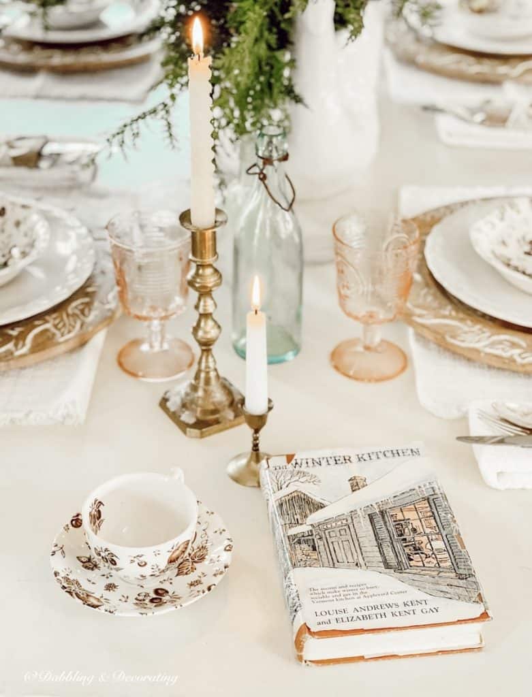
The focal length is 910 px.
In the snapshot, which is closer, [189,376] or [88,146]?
[189,376]

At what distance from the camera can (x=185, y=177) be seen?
59.9 inches

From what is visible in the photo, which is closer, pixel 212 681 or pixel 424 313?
pixel 212 681

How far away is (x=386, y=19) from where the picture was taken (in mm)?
2008

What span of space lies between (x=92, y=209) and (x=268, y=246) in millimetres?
401

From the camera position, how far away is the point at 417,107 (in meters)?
1.77

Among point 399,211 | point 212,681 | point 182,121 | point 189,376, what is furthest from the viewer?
point 182,121

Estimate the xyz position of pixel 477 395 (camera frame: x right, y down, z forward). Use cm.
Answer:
(25, 6, 106)

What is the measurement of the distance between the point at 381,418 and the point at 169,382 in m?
0.26

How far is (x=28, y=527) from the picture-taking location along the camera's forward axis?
2.93ft

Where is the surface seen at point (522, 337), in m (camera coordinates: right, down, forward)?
(0.31, -0.01, 1.10)

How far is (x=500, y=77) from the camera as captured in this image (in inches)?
70.7

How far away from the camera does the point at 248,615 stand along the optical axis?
2.65 feet

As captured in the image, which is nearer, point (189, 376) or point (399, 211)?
point (189, 376)

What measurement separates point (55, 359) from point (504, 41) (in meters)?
1.25

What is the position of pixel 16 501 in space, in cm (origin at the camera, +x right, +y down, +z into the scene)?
(-25, 16, 93)

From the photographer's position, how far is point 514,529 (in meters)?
0.90

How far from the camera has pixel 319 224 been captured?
1.35m

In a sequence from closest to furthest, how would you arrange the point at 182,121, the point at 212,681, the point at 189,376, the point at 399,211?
1. the point at 212,681
2. the point at 189,376
3. the point at 399,211
4. the point at 182,121

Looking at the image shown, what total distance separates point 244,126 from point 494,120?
678 millimetres

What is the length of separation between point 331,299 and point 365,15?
0.43 m

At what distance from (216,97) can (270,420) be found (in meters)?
0.48

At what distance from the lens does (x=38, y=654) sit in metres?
0.77
